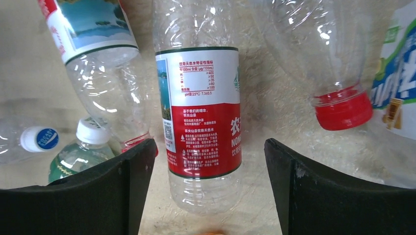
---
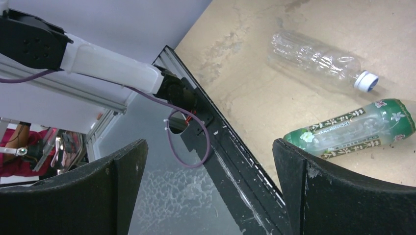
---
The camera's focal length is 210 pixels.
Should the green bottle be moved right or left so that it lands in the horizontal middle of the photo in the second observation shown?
left

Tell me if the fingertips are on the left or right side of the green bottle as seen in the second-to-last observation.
right

